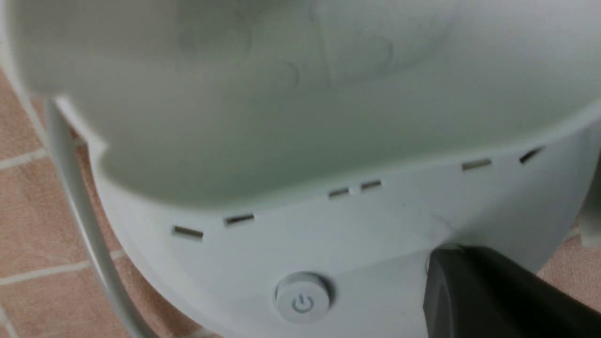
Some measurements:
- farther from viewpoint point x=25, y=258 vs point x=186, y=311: Point x=25, y=258.
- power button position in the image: x=303, y=300
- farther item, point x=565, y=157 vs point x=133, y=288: Point x=133, y=288.
